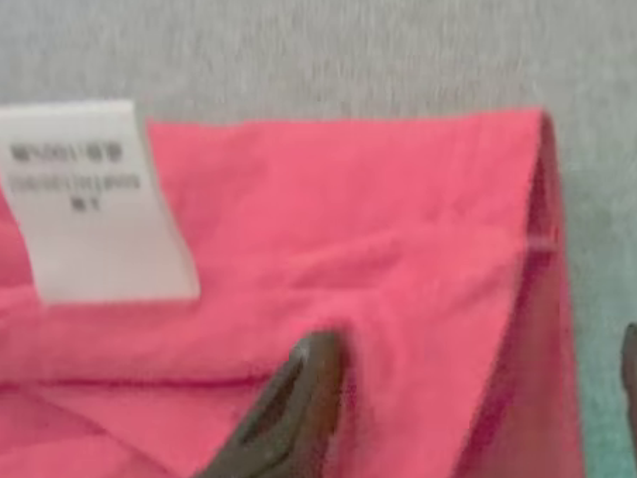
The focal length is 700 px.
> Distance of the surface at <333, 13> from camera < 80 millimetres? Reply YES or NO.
NO
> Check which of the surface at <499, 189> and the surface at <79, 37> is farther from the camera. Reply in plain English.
Of the pair the surface at <499, 189> and the surface at <79, 37>, the one farther out is the surface at <79, 37>.
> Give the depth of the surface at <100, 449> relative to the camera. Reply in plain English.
The camera is separated from the surface at <100, 449> by 127 millimetres.
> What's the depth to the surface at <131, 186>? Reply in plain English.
The distance between the camera and the surface at <131, 186> comes out to 111 millimetres.
